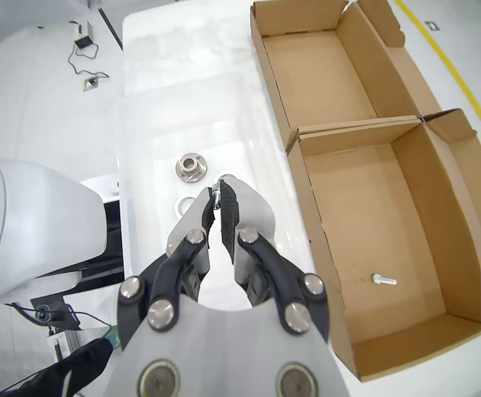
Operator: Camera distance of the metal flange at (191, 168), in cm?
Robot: I'd say 30.5 cm.
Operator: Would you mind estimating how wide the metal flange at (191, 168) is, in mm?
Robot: That'd be about 54 mm.
